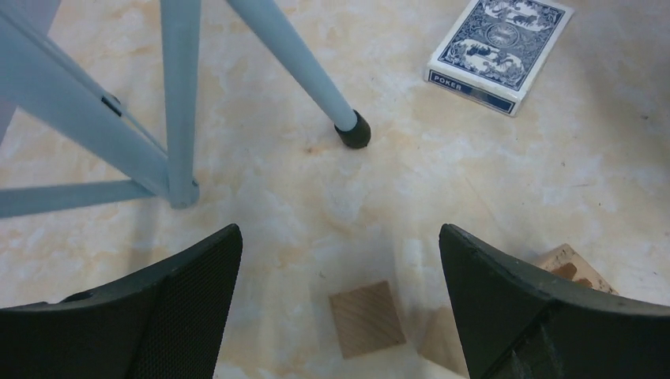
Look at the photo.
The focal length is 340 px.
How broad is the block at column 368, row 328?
Approx. 2.8 cm.
